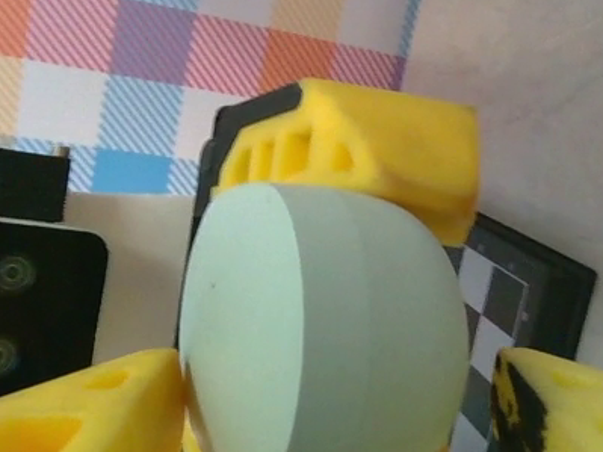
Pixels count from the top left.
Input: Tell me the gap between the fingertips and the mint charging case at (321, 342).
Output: 31 mm
